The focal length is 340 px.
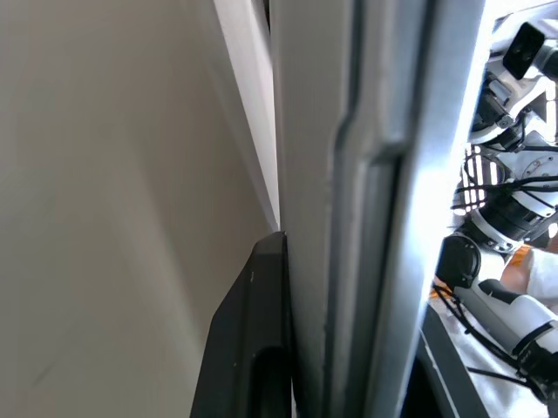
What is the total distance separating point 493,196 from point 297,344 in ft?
1.47

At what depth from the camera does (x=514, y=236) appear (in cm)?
42.5

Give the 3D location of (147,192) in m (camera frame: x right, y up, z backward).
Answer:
(-0.055, 0.007, -0.144)

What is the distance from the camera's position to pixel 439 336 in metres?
0.07

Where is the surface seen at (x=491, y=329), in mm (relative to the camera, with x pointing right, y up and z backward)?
(256, -146, -408)

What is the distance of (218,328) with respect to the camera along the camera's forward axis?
6.3cm

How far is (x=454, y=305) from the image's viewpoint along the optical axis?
457mm

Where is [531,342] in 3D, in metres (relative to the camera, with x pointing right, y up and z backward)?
(0.278, -0.148, -0.372)

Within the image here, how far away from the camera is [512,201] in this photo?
0.41 metres

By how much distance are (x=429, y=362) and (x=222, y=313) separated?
3.9cm

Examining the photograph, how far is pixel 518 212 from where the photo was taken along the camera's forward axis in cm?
40.5

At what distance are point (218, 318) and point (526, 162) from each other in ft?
1.42

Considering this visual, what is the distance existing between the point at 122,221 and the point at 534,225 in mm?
457

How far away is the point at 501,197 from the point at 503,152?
68 millimetres

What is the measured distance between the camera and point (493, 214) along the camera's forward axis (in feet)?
1.40

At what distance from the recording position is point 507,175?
39.7cm

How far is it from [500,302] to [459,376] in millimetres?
436

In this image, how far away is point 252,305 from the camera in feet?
0.21
